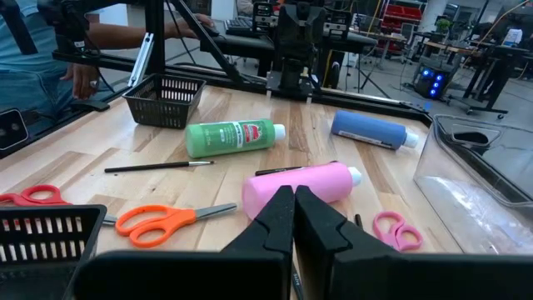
(1) Which edge of the image, right or left, should be trimmed inward to remove the green bottle located at (222, 137) while keeping the pink bottle located at (330, 178)?
Solution: left
(2) If the image were rotated 180 degrees in its own plane, which side of the pink bottle located at (330, 178) would the green bottle located at (222, 137) be on, right or left?
Solution: right
